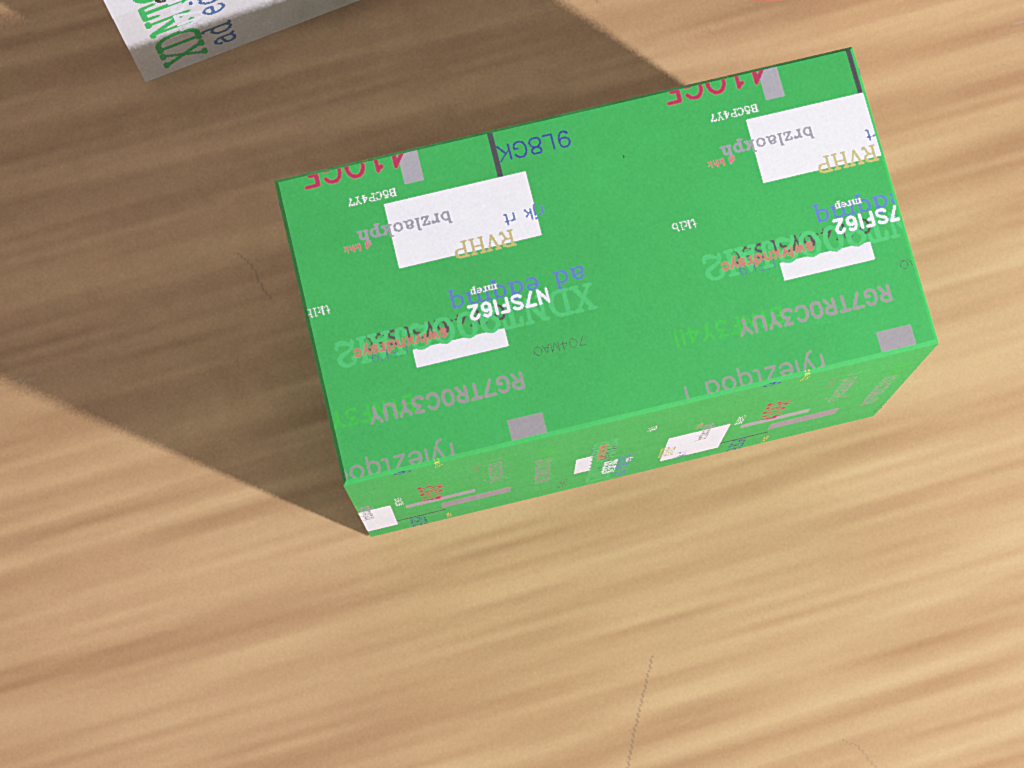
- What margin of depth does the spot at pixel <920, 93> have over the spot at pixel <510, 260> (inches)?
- 3.5 inches farther.
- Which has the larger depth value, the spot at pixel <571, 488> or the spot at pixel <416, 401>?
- Looks like the spot at pixel <571, 488>.
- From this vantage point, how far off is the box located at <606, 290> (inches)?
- I'd estimate 16.0 inches.
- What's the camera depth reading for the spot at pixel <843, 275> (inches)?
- Roughly 16.0 inches from the viewpoint.
